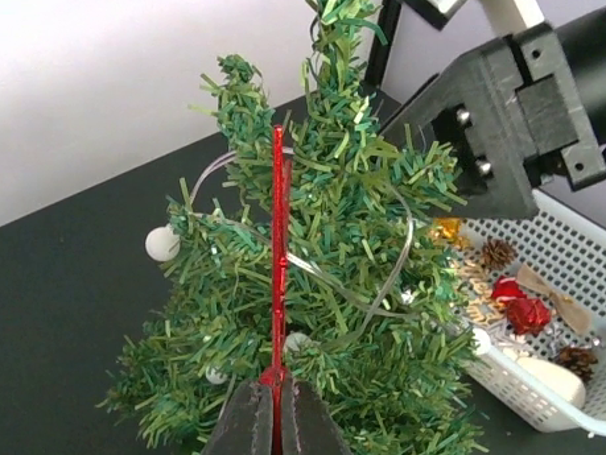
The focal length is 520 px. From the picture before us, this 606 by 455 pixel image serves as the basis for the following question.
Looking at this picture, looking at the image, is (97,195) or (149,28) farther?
(97,195)

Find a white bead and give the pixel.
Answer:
(163, 243)

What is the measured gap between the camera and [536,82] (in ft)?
0.64

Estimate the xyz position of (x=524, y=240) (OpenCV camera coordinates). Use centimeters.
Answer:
(29.8, 1.8, 71.2)

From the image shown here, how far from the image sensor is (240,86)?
188mm

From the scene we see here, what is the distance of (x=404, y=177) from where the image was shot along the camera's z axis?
0.20 meters

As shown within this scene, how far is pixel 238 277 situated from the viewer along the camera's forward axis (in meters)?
0.23

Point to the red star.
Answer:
(277, 239)

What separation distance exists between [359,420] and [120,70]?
1.917ft

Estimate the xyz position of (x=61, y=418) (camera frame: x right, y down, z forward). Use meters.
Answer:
(-0.246, 0.195, 0.514)

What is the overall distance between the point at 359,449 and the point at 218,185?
59.5 centimetres

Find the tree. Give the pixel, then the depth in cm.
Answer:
[341,292], 21.4 cm

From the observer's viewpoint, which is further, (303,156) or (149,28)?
(149,28)

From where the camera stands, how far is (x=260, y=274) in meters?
0.22

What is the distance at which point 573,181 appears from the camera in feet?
0.66

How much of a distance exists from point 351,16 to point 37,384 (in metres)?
0.54

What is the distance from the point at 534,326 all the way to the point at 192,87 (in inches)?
22.45

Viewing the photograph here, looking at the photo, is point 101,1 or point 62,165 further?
point 62,165

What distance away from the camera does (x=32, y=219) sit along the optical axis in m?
0.69

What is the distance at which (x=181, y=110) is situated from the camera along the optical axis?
78.6 centimetres
